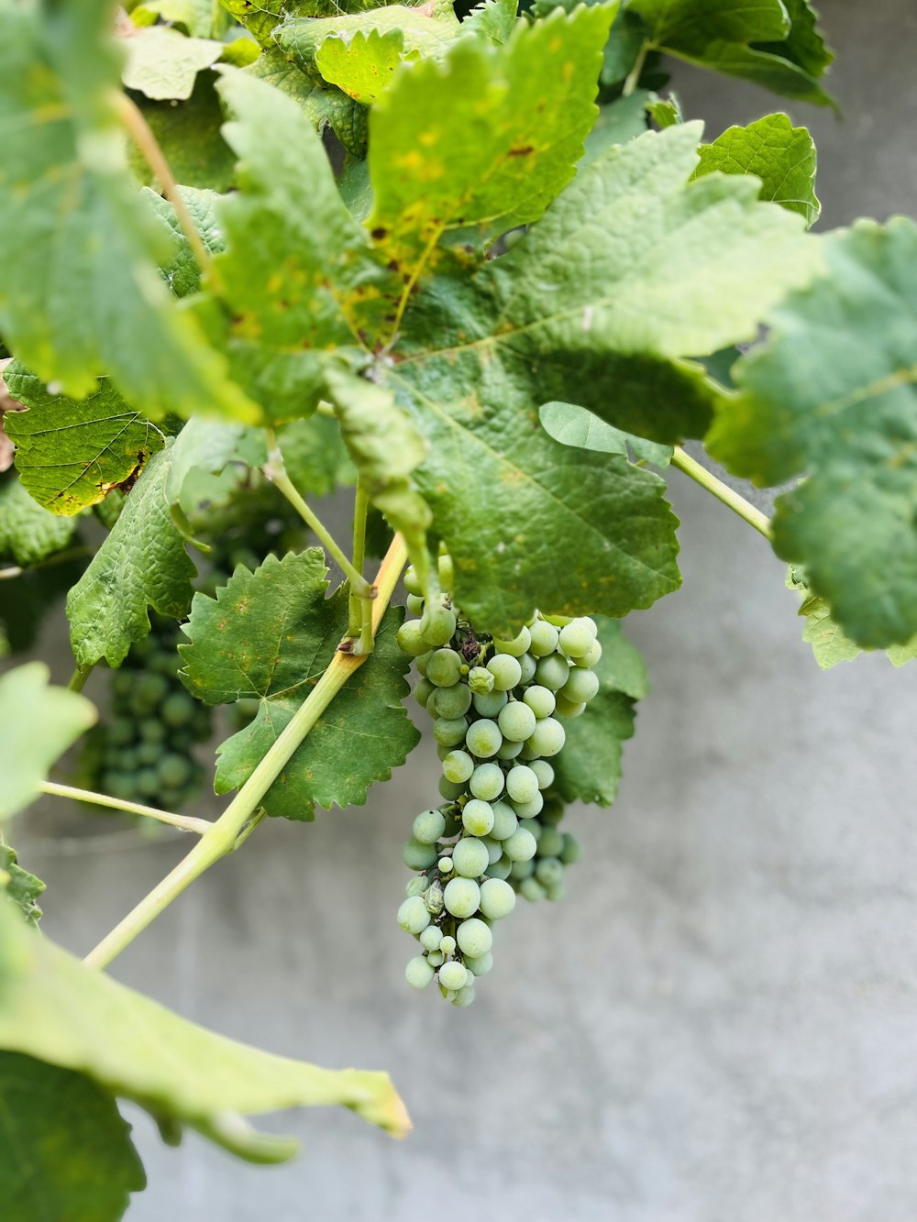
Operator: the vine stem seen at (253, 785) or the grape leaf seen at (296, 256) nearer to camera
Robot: grape leaf
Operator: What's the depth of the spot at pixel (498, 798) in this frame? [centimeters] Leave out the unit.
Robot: 50.9
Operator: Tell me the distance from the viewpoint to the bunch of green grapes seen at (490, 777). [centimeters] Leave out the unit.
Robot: 49.0
